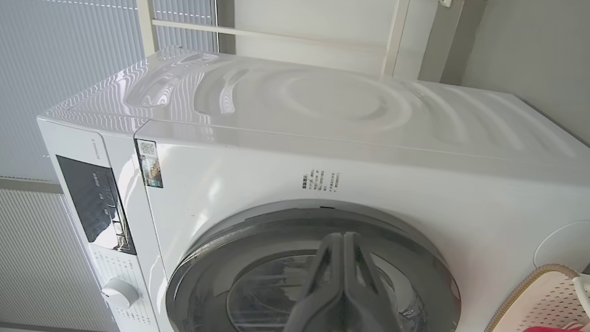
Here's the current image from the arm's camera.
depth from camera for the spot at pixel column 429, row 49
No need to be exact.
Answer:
The distance between the lens and the spot at pixel column 429, row 49 is 1.15 m.
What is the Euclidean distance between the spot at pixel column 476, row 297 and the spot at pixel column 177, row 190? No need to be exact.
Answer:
Going straight from the spot at pixel column 476, row 297 to the spot at pixel column 177, row 190 covers 0.47 m.
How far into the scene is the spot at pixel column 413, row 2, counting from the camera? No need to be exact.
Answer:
The distance from the camera to the spot at pixel column 413, row 2 comes out to 1.11 m.
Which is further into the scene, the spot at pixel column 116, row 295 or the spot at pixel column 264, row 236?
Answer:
Of the spot at pixel column 116, row 295 and the spot at pixel column 264, row 236, the one with the larger depth is the spot at pixel column 116, row 295.
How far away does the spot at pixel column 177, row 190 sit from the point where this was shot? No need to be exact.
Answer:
Relative to the camera, the spot at pixel column 177, row 190 sits at a depth of 0.43 m.
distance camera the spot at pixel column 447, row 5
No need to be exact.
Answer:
The spot at pixel column 447, row 5 sits 1.04 m from the camera.
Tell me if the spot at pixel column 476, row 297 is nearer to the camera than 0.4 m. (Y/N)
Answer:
N.
